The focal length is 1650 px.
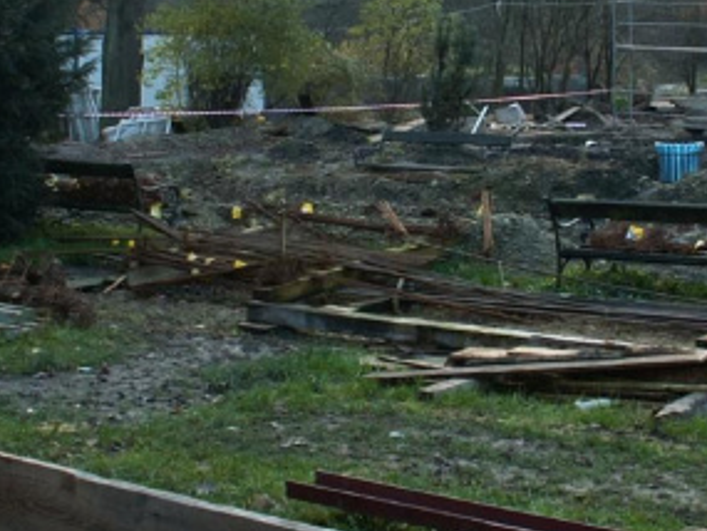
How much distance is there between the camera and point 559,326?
14084 millimetres

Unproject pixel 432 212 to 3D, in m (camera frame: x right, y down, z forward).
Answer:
(1.01, -0.67, 20.82)

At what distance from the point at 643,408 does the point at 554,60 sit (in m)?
35.9

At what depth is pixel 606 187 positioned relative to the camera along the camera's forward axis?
24131 mm

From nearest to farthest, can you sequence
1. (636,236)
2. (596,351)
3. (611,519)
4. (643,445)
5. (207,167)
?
(611,519), (643,445), (596,351), (636,236), (207,167)

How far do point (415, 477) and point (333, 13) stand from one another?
43188 millimetres

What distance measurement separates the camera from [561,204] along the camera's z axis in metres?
15.8

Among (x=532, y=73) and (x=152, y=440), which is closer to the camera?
(x=152, y=440)

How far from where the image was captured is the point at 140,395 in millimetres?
11411

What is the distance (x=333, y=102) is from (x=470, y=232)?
847 inches

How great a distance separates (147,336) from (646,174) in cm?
1447

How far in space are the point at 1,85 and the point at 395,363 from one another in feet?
23.1

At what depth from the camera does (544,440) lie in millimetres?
9790

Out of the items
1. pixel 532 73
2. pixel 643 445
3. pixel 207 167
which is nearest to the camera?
pixel 643 445

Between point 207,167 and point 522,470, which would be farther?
point 207,167

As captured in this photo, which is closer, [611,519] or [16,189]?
[611,519]

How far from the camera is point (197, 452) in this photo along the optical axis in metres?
9.46

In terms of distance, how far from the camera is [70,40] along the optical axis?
19.1 meters

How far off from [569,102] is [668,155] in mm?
14849

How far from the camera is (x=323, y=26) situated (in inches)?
2008

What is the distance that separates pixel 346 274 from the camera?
1566 centimetres

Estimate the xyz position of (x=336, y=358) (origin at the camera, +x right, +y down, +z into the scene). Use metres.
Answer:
(-0.12, 0.69, 12.31)

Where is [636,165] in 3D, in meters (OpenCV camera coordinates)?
(4.62, -1.63, 26.60)
